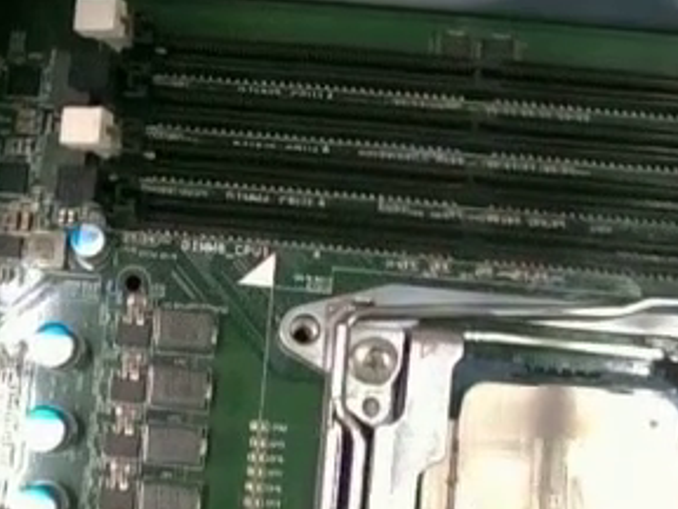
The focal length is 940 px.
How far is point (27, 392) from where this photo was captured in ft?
0.547

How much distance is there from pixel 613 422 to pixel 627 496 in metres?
0.013

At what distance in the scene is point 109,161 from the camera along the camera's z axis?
0.164 metres

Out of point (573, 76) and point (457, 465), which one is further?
point (573, 76)

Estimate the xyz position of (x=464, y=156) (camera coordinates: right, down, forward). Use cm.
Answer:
(2.3, -1.8, 18.2)

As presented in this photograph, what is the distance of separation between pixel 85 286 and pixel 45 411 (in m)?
0.026

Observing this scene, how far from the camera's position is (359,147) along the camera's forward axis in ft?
0.594

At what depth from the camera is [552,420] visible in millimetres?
168

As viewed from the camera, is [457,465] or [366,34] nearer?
[457,465]

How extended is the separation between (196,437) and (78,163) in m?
0.052

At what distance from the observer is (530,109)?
0.185 metres

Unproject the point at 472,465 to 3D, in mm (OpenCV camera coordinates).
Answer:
(23, 37, 165)

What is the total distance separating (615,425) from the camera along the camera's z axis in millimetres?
169

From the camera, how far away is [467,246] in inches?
7.05

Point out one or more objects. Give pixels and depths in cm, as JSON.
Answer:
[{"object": "green board", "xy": [222, 418], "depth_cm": 17.0}]

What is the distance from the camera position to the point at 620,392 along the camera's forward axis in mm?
171
